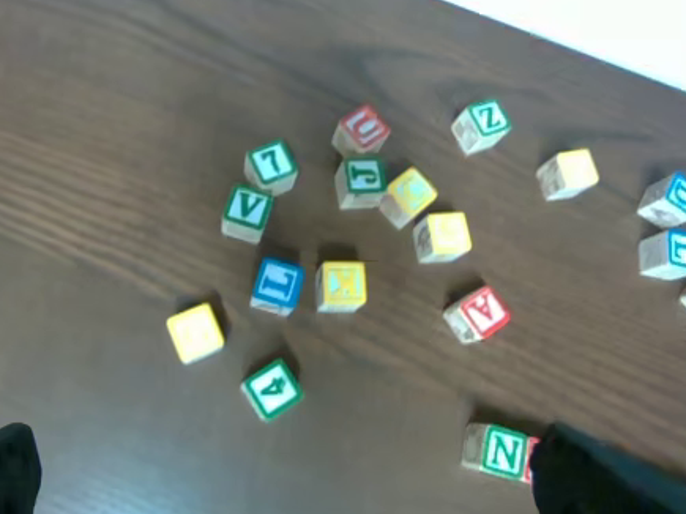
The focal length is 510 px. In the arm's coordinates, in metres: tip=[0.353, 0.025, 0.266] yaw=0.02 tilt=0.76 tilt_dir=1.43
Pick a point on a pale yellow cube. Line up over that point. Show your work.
Pale yellow cube: at (343, 294)
Spot straight below the gripper: (221, 432)
Gap right in the image ≈ 0.079 m
Gap up in the image ≈ 0.094 m
Image right, in the arm's axes = (cos(yaw), sin(yaw)) = (cos(0.02), sin(0.02)) = (1.000, 0.020)
Image up, in the arm's axes = (-sin(yaw), cos(yaw)) = (-0.020, 1.000)
Move = gap right · image right + gap up · image up = 0.079 · (1.000, 0.020) + 0.094 · (-0.020, 1.000) = (0.077, 0.096) m
Goal = tip + move = (0.353, 0.025) + (0.077, 0.096) = (0.430, 0.121) m
Distance to move = √(0.077² + 0.096²) = 0.123 m
Lined up before moving (within 0.02 m)? 0.123 ≥ 0.02, so no
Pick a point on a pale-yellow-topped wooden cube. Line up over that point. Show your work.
Pale-yellow-topped wooden cube: at (443, 242)
Spot straight below the gripper: (221, 432)
Gap right in the image ≈ 0.157 m
Gap up in the image ≈ 0.136 m
Image right, in the arm's axes = (cos(yaw), sin(yaw)) = (cos(0.02), sin(0.02)) = (1.000, 0.020)
Image up, in the arm's axes = (-sin(yaw), cos(yaw)) = (-0.020, 1.000)
Move = gap right · image right + gap up · image up = 0.157 · (1.000, 0.020) + 0.136 · (-0.020, 1.000) = (0.154, 0.139) m
Goal = tip + move = (0.353, 0.025) + (0.154, 0.139) = (0.507, 0.164) m
Distance to move = √(0.154² + 0.139²) = 0.207 m
Lined up before moving (within 0.02 m)? 0.207 ≥ 0.02, so no
